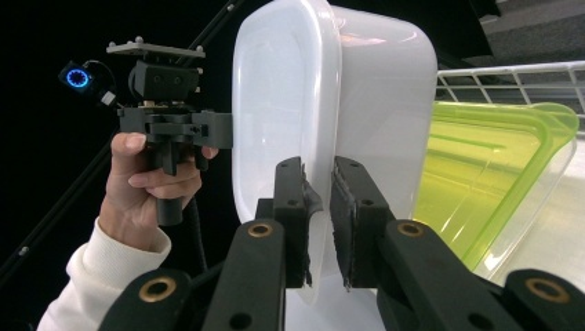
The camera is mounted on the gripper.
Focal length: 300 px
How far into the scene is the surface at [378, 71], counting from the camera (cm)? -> 10.4 cm
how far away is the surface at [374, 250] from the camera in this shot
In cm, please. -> 7.6 cm
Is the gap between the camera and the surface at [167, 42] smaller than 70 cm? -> No
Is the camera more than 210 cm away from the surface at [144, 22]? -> No
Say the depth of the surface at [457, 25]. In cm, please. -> 126.1 cm
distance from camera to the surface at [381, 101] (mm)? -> 108 mm
